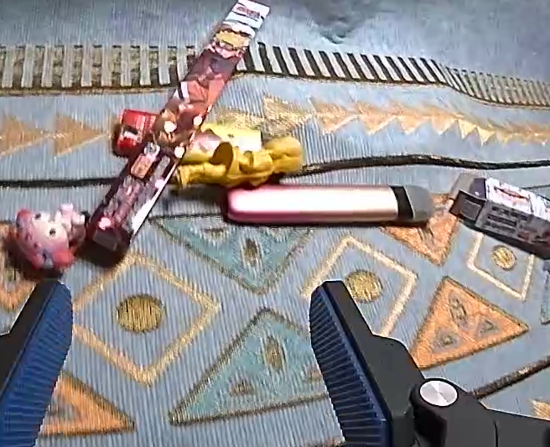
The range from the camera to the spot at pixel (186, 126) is twenty-one centimetres.
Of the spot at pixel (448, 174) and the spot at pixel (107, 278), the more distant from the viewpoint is the spot at pixel (448, 174).
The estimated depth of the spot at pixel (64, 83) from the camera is twenty-four centimetres.
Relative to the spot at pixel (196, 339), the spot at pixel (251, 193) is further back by four centimetres.
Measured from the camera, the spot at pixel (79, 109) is twenty-four centimetres away.
